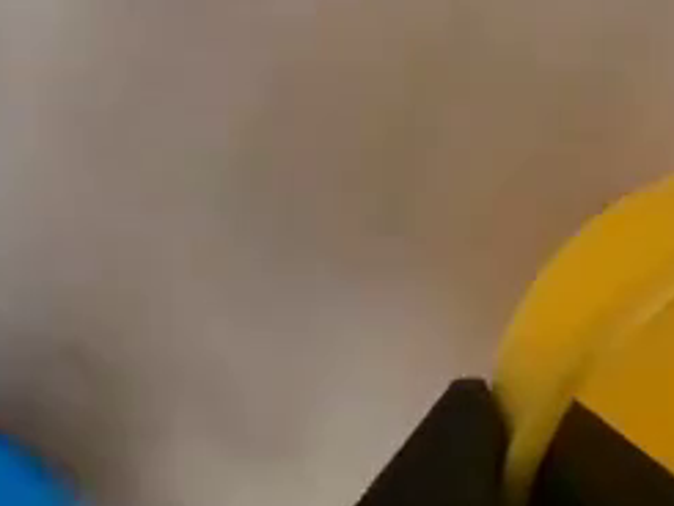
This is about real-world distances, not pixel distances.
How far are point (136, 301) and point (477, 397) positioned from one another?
5.6 cm

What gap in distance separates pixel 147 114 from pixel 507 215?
53 millimetres

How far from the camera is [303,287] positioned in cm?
13.3

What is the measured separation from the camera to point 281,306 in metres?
0.134

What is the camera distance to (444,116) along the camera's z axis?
0.412 ft

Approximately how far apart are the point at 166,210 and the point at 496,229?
0.157 feet

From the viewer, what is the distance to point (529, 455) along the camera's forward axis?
0.085 meters

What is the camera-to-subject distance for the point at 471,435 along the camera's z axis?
8.6 cm

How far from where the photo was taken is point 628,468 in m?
0.078

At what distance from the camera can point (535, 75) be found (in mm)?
124

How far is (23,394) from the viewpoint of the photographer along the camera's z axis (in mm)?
135

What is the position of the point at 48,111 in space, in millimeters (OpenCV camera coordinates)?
(-38, -19, 121)

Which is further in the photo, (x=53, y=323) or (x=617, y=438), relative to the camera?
(x=53, y=323)

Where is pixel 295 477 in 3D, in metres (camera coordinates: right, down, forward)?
(-0.006, 0.036, 0.144)

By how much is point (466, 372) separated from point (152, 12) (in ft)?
0.232

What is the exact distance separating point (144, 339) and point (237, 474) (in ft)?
0.090

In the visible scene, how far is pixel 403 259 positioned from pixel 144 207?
38 mm

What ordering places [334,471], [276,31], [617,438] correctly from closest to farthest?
[617,438] < [276,31] < [334,471]

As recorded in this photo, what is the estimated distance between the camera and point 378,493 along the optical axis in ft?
0.244

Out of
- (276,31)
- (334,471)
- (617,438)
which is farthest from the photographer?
(334,471)

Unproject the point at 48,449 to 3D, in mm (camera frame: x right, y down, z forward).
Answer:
(-43, 30, 139)

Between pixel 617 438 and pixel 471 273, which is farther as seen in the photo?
pixel 471 273
